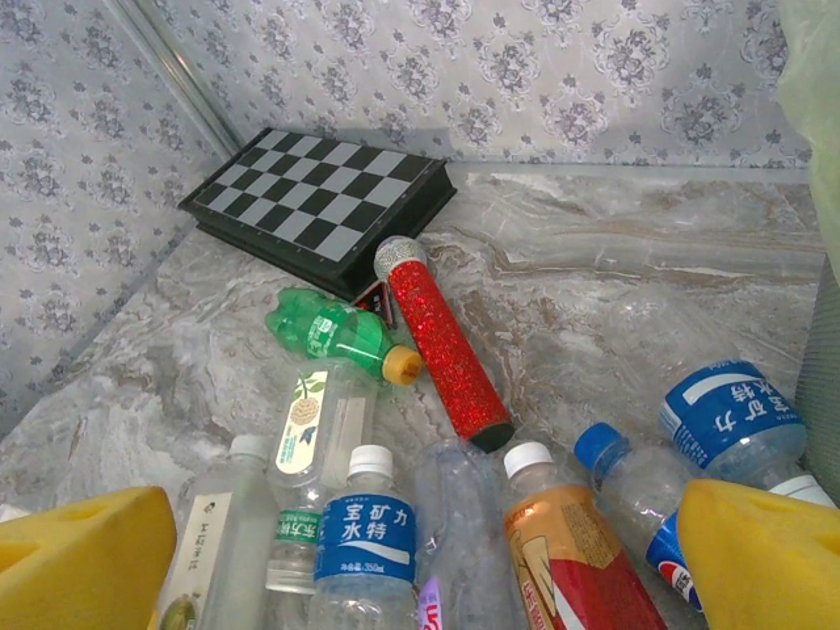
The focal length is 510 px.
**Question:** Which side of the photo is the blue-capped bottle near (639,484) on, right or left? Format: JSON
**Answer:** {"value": "right"}

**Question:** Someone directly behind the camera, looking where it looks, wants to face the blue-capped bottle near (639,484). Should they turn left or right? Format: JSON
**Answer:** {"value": "right"}

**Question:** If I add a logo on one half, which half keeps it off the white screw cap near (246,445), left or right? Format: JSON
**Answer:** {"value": "right"}

